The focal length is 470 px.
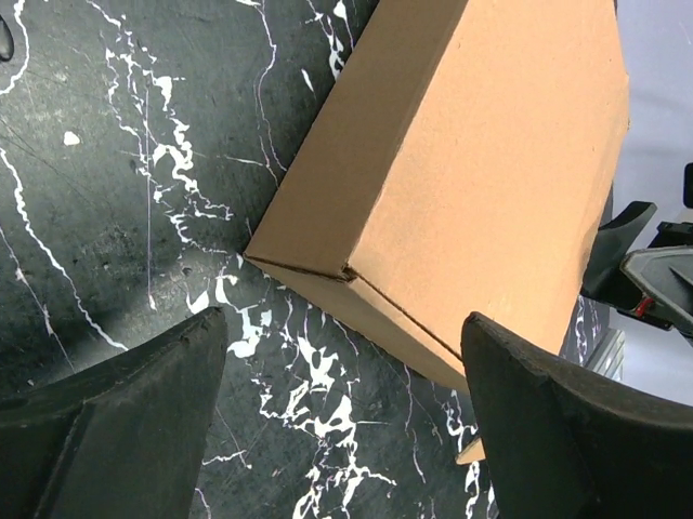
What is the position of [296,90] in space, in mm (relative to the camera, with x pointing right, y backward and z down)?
(-22, -205, -74)

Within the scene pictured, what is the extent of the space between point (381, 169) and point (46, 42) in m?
0.110

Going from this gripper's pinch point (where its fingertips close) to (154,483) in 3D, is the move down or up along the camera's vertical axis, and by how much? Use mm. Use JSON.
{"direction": "down", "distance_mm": 27}

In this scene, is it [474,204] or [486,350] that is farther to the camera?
[474,204]

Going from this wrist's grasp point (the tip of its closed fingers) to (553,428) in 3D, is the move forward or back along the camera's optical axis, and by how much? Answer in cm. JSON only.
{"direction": "back", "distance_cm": 6.7}

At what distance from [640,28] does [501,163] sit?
425 millimetres

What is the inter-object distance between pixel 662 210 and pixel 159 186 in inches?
23.76

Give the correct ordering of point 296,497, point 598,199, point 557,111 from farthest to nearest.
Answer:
point 598,199 > point 557,111 > point 296,497

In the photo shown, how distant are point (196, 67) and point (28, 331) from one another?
106 millimetres

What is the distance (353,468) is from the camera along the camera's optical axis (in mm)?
272

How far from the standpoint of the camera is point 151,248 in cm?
16.8

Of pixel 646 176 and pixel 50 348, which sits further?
pixel 646 176

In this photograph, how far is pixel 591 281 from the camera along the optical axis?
402mm

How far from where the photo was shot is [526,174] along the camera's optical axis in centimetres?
25.0

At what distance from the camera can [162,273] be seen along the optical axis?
0.566 ft

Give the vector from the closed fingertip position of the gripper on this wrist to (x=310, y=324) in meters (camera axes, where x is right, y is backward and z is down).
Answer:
(-0.017, -0.081, 0.013)

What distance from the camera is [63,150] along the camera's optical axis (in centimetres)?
14.4

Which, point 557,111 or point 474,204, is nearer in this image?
point 474,204

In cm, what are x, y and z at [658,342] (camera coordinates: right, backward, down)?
(45.3, -66.7, 12.0)

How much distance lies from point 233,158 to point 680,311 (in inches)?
12.46

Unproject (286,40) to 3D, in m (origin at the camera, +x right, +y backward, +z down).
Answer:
(-0.025, -0.198, -0.093)

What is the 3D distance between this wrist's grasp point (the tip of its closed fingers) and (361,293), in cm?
1.6

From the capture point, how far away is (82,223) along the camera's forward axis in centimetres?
15.0

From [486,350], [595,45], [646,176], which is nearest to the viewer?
[486,350]

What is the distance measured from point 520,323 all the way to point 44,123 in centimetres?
24.1

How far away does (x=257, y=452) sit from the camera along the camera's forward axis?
217mm

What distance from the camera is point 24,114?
5.33 inches
